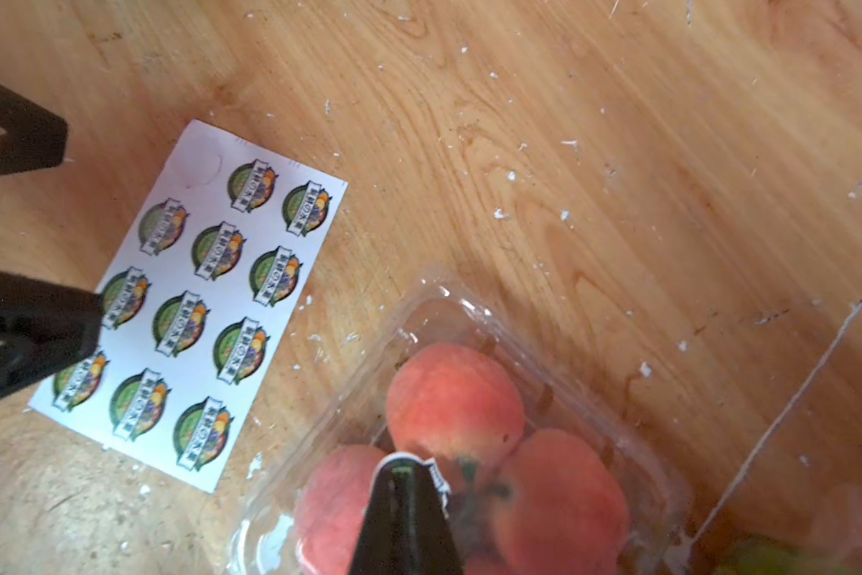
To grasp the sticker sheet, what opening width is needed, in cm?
8cm.

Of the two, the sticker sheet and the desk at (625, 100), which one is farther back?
The desk.

